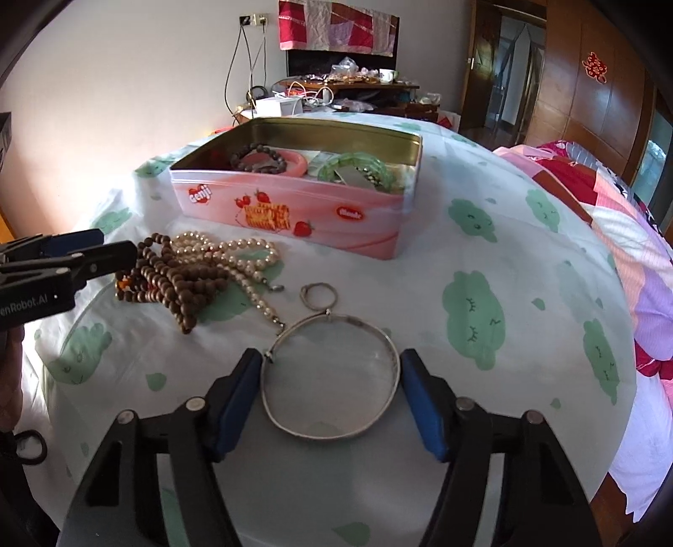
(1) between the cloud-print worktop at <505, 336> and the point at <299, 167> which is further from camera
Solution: The point at <299, 167>.
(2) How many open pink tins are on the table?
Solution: There is one open pink tin on the table.
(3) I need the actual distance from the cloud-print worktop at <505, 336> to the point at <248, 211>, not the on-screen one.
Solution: About 7.4in.
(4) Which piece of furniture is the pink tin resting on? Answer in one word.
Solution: Table
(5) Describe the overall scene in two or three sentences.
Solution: A gripper is positioned around a silver-coloured ring-shaped item on a table with a white and green cloud-print cover. Strings of brown and pearly beads lie nearby, in front of an open pink tin holding bracelets. Behind the table are a bed with colourful bedding, a cluttered wooden cabinet and a partly cloth-covered screen.
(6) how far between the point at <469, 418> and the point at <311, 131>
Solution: About 11.6in.
